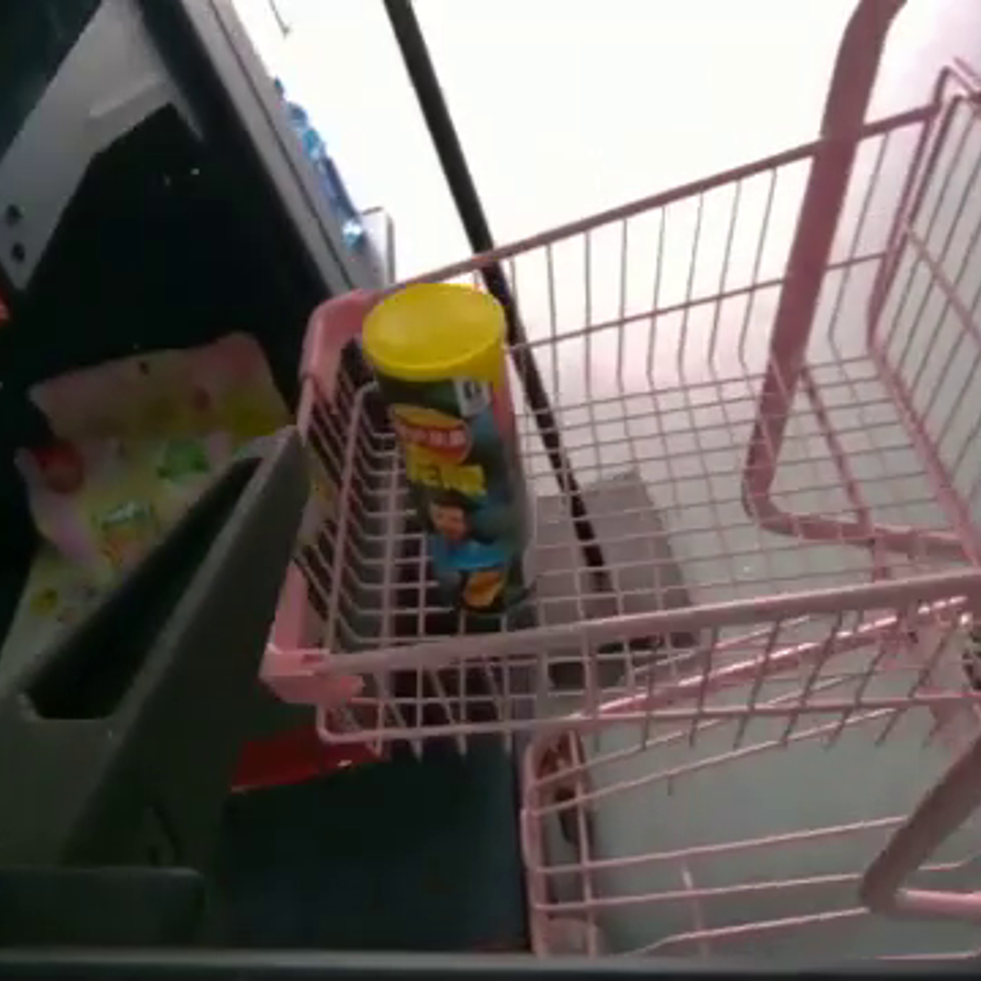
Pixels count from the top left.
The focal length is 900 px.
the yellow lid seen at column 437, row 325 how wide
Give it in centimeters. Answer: Close to 6.7 centimeters.
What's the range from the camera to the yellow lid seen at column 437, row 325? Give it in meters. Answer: It's 0.427 meters away.
